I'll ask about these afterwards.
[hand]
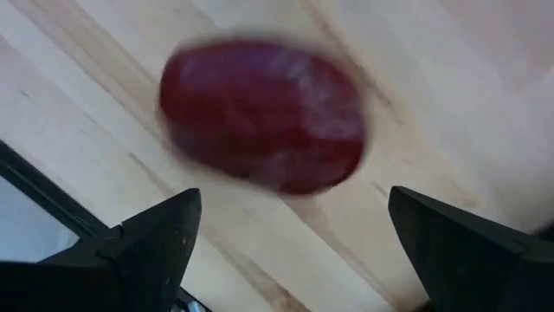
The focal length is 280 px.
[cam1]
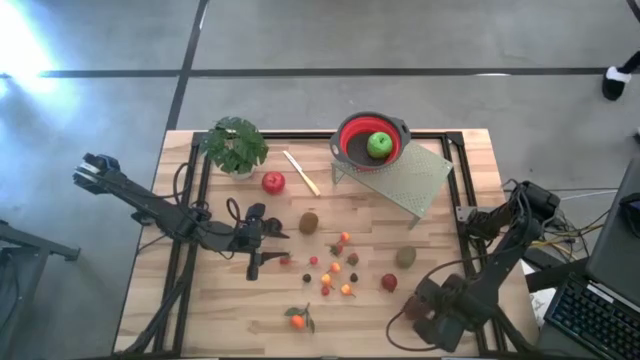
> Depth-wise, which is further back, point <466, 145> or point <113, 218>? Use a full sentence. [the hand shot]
Of point <466, 145> and point <113, 218>, the one with the larger depth is point <113, 218>.
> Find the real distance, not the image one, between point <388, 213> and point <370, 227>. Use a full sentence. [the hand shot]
The Euclidean distance from point <388, 213> to point <370, 227> measures 0.6 inches.
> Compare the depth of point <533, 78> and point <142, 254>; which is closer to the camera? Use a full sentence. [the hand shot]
Of point <533, 78> and point <142, 254>, the lower depth value goes to point <142, 254>.
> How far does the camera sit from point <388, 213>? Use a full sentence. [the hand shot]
Measured from the camera, point <388, 213> is 6.8 inches away.
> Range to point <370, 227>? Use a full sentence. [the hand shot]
The camera is separated from point <370, 227> by 6.9 inches.
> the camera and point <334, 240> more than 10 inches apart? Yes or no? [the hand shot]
No.
